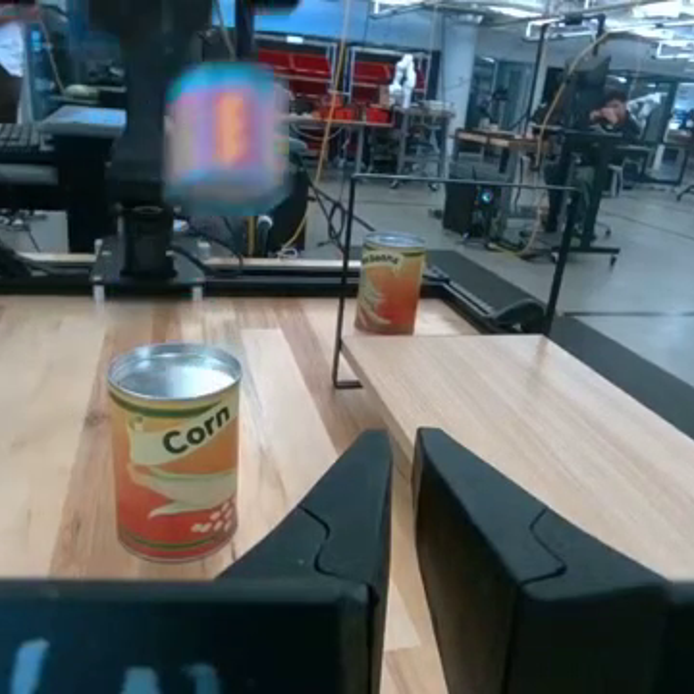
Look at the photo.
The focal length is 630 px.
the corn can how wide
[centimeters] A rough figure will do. around 6 cm
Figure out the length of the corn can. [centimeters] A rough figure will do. around 11 cm
